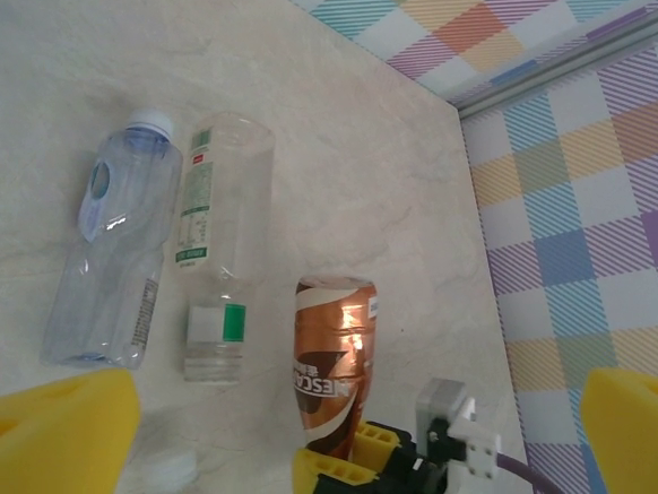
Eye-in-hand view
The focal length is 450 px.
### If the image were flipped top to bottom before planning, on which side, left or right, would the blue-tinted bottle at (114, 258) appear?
left

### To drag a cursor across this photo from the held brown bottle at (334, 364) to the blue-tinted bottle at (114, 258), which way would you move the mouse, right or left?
left

